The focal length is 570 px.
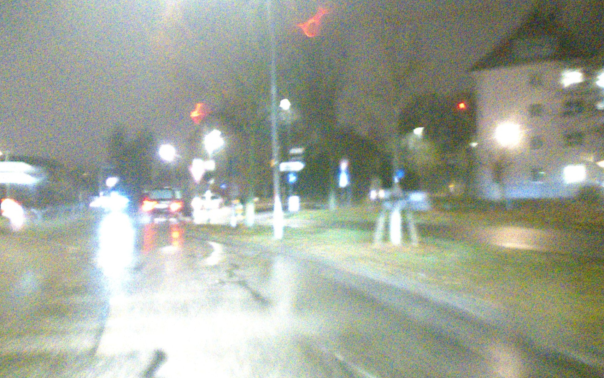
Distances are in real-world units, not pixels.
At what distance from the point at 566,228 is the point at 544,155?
120ft

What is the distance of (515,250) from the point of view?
13080mm

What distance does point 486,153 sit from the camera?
53748 millimetres

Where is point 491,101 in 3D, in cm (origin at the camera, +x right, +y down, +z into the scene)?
(1774, -777, 5345)

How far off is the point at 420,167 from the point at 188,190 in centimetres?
4671

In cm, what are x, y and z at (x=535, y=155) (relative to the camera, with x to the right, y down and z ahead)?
(2111, -284, 5154)

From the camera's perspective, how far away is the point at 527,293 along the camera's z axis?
7.94m

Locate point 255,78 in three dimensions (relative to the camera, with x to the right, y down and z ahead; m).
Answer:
(-1.87, -4.27, 23.08)

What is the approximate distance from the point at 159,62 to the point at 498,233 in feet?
48.9

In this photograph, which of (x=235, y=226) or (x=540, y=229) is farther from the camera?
(x=235, y=226)

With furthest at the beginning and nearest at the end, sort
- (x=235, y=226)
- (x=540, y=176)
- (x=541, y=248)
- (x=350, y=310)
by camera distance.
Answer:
(x=540, y=176) → (x=235, y=226) → (x=541, y=248) → (x=350, y=310)

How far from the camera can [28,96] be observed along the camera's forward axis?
28.1m

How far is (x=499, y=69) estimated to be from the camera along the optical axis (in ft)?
173

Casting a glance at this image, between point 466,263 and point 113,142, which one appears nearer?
point 466,263

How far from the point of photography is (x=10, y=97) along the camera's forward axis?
27.8 meters

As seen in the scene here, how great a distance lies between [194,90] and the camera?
21073 millimetres

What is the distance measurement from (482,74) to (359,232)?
129 ft

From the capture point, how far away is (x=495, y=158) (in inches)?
2101

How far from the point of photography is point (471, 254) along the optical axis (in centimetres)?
1280

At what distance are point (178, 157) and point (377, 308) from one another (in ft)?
68.9

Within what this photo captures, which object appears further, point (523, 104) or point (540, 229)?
point (523, 104)

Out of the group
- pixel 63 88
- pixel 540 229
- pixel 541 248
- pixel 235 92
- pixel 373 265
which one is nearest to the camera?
pixel 373 265

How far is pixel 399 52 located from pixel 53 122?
2070 centimetres
